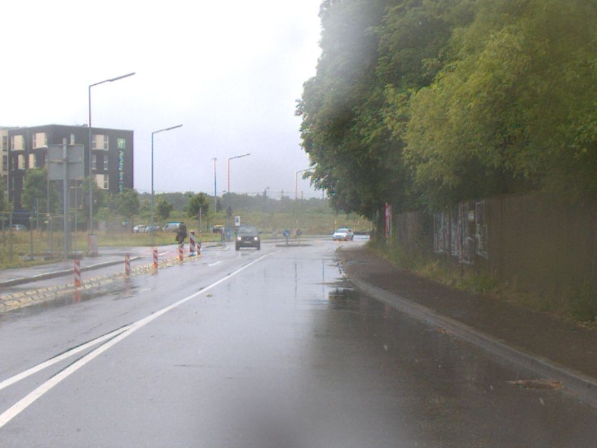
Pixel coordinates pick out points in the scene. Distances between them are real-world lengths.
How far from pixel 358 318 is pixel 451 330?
5151cm

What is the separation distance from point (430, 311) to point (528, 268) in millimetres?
3805

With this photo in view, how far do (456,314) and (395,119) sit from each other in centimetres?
564

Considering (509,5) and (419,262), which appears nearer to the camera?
(509,5)

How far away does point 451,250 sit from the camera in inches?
1238

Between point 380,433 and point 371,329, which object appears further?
point 371,329

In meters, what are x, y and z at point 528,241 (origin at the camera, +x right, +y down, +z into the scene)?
(4.74, 0.34, 22.68)

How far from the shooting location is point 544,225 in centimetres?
2158

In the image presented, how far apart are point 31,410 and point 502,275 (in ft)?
56.0

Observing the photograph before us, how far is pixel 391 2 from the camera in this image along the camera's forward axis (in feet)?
84.5

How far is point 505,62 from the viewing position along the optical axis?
15081 mm

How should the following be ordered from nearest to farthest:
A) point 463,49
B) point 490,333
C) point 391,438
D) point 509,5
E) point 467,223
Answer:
point 391,438
point 490,333
point 509,5
point 463,49
point 467,223

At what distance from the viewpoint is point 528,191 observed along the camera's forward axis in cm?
2268

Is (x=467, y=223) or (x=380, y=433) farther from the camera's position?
(x=467, y=223)

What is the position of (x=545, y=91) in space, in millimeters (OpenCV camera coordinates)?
(3672, -1869, 16387)

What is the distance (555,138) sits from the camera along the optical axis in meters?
16.0

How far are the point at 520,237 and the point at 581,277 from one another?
5815 mm

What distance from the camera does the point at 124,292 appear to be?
117 feet

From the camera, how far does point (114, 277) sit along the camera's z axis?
1293 inches

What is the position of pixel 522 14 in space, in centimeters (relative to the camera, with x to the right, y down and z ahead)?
(338, -302, 1670)

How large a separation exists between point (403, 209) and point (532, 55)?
3206 cm

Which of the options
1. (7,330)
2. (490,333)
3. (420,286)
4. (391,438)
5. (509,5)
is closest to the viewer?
(391,438)

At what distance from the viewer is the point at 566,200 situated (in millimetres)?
19659
